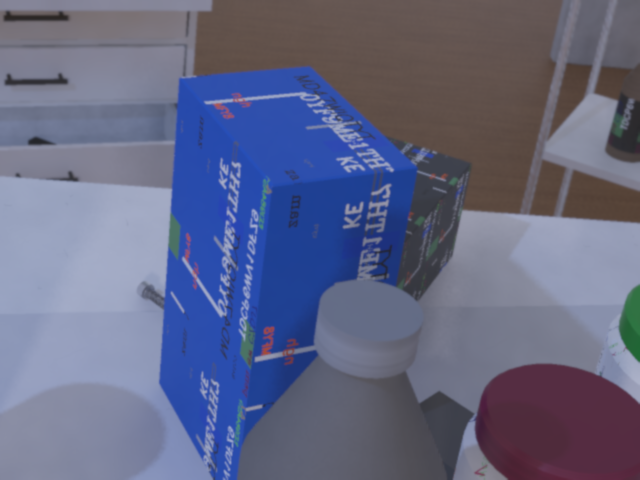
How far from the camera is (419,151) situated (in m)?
0.721

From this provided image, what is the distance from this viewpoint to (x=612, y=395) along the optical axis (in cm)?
44.3

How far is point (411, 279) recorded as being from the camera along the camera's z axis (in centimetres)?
66.9

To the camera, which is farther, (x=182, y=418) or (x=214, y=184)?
(x=182, y=418)

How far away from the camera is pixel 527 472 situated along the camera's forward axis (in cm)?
40.9

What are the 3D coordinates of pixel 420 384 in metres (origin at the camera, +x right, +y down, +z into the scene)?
(0.054, 0.077, 0.637)

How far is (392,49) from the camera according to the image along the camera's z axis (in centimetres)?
340.6

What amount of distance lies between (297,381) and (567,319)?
0.383m

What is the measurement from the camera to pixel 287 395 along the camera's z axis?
359 millimetres

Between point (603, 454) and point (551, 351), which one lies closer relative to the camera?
point (603, 454)

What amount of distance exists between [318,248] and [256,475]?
138 millimetres

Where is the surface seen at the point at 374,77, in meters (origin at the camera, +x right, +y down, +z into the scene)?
(0.147, -0.439, 3.219)

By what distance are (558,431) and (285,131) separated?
0.164 meters

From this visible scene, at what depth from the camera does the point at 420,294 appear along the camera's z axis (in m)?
0.703

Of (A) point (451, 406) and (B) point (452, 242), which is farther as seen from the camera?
(B) point (452, 242)

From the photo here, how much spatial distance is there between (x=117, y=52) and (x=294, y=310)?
72.60 inches

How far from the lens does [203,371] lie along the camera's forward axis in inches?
21.50
